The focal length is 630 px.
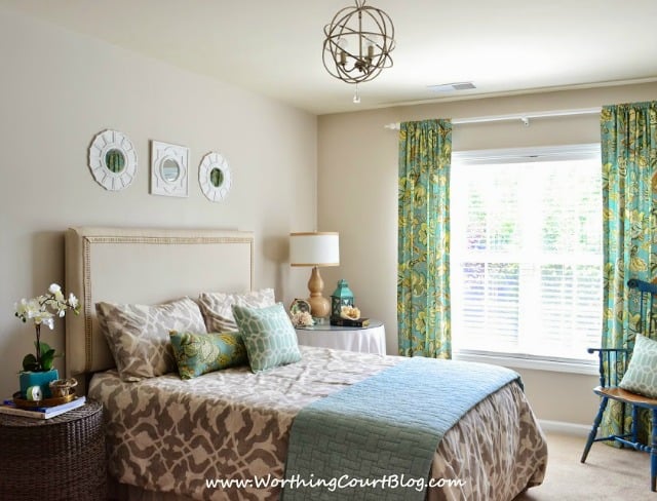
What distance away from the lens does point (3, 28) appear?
3064 millimetres

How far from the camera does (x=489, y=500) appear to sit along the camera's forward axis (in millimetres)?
2852

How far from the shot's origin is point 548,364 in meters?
4.64

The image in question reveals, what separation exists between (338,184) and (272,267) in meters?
1.01

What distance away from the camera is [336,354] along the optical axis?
3.92 meters

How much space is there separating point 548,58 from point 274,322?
2.30 meters

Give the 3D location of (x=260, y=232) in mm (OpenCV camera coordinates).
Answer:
(-530, -139, 4879)

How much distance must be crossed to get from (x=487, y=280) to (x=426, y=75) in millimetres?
1671

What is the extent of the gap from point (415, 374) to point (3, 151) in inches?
93.3

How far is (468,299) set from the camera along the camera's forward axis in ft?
16.4

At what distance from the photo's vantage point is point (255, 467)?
2730 millimetres

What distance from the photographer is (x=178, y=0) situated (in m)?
2.92

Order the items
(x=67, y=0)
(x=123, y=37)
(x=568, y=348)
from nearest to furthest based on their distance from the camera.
(x=67, y=0)
(x=123, y=37)
(x=568, y=348)

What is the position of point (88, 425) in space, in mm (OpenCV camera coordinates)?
(-1076, 786, 2822)

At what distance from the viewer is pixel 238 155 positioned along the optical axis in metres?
4.65

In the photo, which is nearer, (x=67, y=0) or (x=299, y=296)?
(x=67, y=0)

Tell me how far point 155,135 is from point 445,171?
2.22m

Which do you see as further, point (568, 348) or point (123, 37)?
point (568, 348)

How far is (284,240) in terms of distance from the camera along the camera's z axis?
5.17 metres

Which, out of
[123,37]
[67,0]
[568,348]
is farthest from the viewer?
[568,348]

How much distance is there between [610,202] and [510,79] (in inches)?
42.9

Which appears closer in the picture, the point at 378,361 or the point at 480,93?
the point at 378,361

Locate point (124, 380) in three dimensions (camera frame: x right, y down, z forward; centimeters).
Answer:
(-104, 66, 321)
